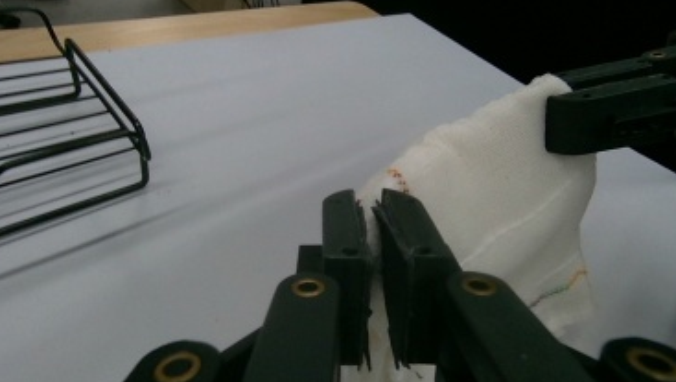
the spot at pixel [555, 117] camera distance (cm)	13.9
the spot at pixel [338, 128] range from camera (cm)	33.5
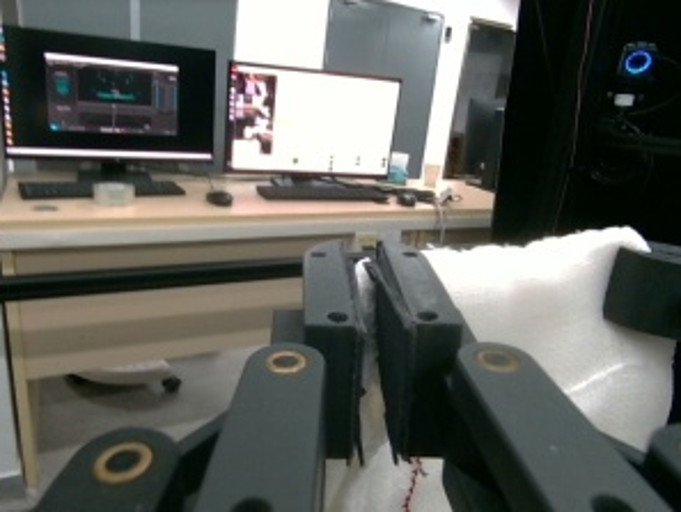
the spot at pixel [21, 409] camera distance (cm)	116.3
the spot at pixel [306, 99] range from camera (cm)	165.8
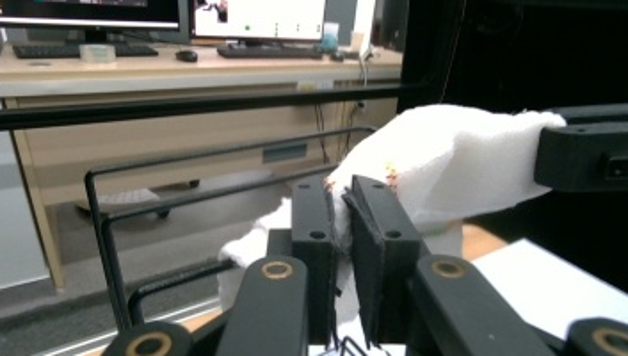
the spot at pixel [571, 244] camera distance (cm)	127.3
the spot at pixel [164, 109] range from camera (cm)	93.6
